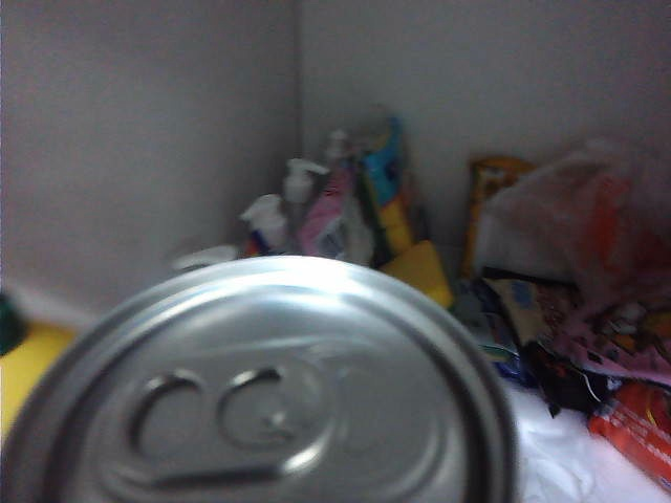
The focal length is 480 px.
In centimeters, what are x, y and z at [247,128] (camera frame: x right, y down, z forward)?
(-8.8, -11.4, 44.8)

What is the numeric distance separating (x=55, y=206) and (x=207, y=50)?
18.1cm

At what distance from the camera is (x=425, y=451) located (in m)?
0.161

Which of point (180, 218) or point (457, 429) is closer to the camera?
point (457, 429)

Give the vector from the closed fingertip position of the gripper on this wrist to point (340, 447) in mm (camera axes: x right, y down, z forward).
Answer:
(8, 29, 63)

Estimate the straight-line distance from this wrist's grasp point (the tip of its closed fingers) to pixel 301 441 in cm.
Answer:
7.0

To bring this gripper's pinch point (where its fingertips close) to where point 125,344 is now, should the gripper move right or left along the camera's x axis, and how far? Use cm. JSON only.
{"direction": "left", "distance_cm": 7.6}

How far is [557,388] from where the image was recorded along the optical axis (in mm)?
391

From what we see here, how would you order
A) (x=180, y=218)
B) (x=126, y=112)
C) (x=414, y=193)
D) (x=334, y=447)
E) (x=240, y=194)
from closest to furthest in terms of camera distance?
(x=334, y=447)
(x=126, y=112)
(x=180, y=218)
(x=240, y=194)
(x=414, y=193)

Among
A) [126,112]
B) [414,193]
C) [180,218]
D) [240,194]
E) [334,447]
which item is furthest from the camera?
[414,193]

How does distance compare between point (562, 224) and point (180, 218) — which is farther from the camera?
point (562, 224)

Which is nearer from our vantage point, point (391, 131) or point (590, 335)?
point (590, 335)

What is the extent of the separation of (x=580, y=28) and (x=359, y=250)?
306 mm

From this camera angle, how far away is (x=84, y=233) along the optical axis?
26.9cm

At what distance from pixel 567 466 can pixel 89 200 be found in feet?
1.199

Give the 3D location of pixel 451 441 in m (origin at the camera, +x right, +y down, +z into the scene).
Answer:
(0.038, 0.066, 0.165)

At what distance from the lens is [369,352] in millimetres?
197

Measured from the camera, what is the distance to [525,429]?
14.68 inches

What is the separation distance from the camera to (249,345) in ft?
0.640

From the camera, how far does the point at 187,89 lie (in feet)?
1.138

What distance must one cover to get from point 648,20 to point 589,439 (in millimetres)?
383

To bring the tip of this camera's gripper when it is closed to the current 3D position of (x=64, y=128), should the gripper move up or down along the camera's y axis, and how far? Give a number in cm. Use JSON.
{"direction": "up", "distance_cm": 10.0}

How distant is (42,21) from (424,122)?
405mm

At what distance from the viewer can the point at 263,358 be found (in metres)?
0.189

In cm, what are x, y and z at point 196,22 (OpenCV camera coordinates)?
(-10.5, -16.6, 34.9)

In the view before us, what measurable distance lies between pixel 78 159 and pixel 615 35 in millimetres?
481

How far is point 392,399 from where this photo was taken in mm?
177
